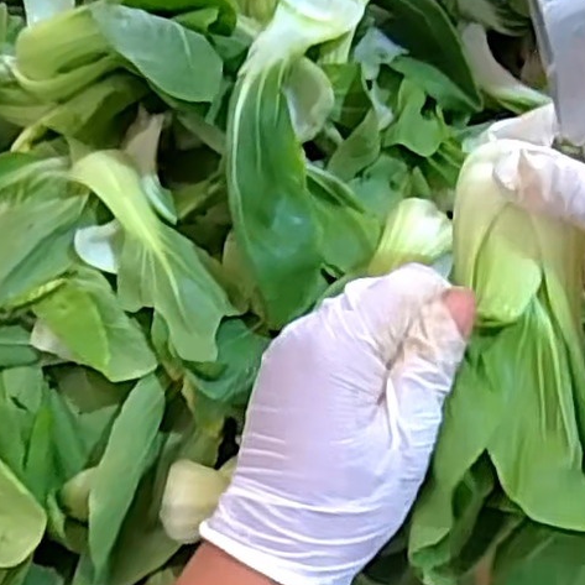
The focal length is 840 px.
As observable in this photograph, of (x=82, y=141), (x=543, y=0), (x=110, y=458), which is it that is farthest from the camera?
(x=82, y=141)

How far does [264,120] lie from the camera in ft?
1.261

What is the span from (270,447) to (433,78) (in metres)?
0.275

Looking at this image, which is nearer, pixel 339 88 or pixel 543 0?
pixel 543 0

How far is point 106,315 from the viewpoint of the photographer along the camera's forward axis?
0.388 m

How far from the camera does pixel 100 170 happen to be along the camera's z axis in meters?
0.408

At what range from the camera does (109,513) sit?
15.14 inches

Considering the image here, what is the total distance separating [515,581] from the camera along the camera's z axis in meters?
0.295

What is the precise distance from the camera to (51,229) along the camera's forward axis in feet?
1.295

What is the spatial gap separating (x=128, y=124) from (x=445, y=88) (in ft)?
0.599

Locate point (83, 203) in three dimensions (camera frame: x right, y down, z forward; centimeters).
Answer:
(-9.9, -4.3, 40.5)

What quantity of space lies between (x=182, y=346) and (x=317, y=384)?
123 mm

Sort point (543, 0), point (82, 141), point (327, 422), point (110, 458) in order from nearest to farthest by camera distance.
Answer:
point (327, 422)
point (543, 0)
point (110, 458)
point (82, 141)

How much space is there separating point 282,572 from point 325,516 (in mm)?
22

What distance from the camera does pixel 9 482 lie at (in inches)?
14.37

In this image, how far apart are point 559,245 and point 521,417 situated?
6.1 cm

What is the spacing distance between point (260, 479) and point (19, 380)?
0.533ft

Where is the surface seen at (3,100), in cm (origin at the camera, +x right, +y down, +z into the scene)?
(-17.3, -11.5, 51.1)

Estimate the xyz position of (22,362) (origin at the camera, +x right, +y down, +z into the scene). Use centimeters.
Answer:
(-12.4, 3.2, 40.0)

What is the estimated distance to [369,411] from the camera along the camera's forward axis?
27.3 centimetres

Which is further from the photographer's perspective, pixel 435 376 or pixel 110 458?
pixel 110 458

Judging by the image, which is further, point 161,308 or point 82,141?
point 82,141

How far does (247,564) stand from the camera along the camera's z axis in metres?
0.280
